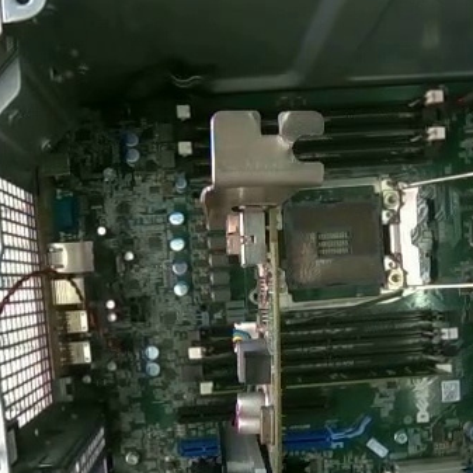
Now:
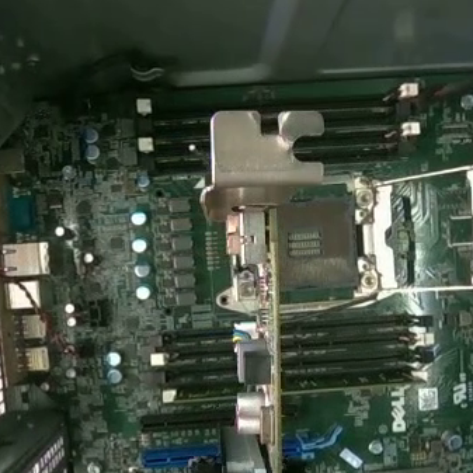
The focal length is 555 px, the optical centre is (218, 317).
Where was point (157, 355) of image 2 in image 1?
[195, 349]
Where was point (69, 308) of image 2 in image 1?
[110, 304]
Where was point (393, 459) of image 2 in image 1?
[417, 449]
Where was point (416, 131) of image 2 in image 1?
[441, 135]
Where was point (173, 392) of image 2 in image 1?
[210, 384]
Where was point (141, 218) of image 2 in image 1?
[178, 218]
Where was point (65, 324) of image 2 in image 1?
[105, 320]
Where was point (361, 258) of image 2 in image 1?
[387, 257]
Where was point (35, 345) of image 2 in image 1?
[77, 340]
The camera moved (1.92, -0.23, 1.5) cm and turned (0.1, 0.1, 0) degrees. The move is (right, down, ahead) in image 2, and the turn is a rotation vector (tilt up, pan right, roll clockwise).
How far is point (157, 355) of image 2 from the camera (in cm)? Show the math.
In image 1: (195, 349)
Lens distortion: small
Without the rotation = (195, 349) rotated by (-0.1, -0.1, 0) degrees = (194, 350)
Shift in x = 194 − 157 = 37 px
Pixels from centre = 194 − 218 = -24 px
Depth = (focal length × move right − pixels from centre × move ahead) ÷ shift = (555 × 1.92 − (-24) × 1.5) ÷ 37 = (1065.6 − (-36)) ÷ 37 = 1101.6 ÷ 37 = 29.8 cm
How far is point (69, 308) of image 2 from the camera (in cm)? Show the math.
In image 1: (110, 304)
Lens distortion: small
Without the rotation = (110, 304) rotated by (-0.1, -0.1, 0) degrees = (109, 305)
Shift in x = 109 − 69 = 40 px
Pixels from centre = 109 − 218 = -109 px
Depth = (focal length × move right − pixels from centre × move ahead) ÷ shift = (555 × 1.92 − (-109) × 1.5) ÷ 40 = (1065.6 − (-163.5)) ÷ 40 = 1229.1 ÷ 40 = 30.7 cm
